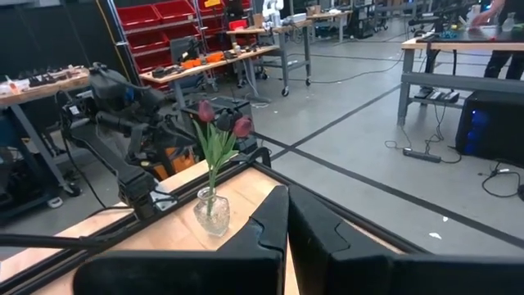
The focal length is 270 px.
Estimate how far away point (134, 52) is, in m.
4.063
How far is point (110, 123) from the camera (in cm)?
55.0
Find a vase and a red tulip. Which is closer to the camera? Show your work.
Vase: pixel (211, 208), depth ≈ 64.6 cm
Red tulip: pixel (242, 128), depth ≈ 53.2 cm
Compare the depths: 53.2 < 64.6
Closer: red tulip
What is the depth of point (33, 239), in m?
0.581
